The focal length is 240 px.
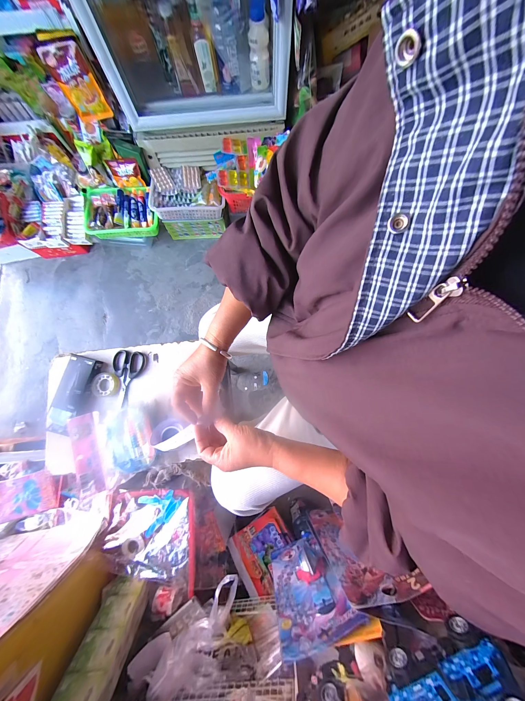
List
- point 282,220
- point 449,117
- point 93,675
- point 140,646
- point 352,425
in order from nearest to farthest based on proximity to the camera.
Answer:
1. point 449,117
2. point 352,425
3. point 282,220
4. point 93,675
5. point 140,646

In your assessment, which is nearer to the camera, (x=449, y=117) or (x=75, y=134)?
(x=449, y=117)

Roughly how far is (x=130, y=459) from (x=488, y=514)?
1.561 ft

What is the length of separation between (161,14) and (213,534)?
1.364 m

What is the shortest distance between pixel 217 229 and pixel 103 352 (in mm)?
707

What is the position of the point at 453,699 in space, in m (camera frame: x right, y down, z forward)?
(0.192, 0.350, 0.237)

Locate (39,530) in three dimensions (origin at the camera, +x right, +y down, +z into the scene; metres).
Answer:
(-0.515, 0.416, 0.543)

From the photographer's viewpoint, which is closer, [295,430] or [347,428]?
[347,428]

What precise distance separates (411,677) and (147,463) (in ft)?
1.429

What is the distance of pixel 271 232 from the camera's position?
0.296 metres

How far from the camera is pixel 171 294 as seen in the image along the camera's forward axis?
96.9cm

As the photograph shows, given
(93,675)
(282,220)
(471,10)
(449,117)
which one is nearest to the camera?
(471,10)

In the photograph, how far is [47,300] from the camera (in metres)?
0.949

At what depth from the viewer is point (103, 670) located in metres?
0.383

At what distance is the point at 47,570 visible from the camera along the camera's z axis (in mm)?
439

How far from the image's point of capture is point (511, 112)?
88mm

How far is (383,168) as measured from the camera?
157 millimetres

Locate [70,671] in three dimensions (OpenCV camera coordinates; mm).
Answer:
(-312, 522, 383)

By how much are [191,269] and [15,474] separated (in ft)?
2.692

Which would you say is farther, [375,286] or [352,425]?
[352,425]

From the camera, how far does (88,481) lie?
42.1cm

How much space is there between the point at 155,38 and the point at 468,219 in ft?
3.680

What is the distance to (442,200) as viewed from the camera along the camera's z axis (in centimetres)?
11.6
